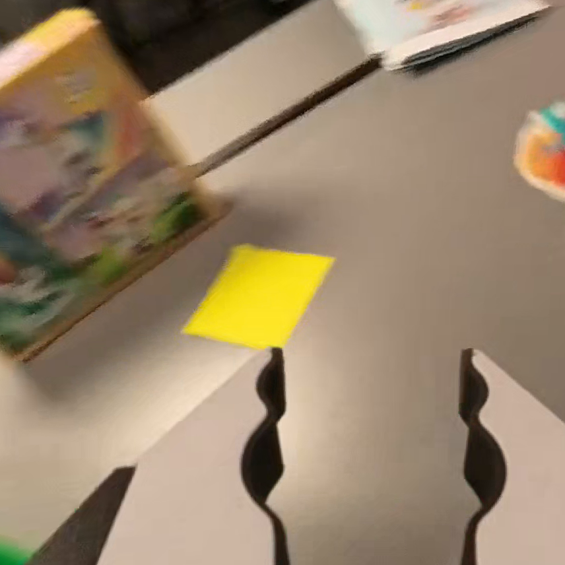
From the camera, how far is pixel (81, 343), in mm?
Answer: 424
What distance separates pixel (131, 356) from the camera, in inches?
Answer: 15.5
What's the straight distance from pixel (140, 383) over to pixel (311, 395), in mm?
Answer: 127
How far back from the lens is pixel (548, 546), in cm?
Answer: 6.5
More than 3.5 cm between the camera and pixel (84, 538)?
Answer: yes
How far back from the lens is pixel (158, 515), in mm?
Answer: 81
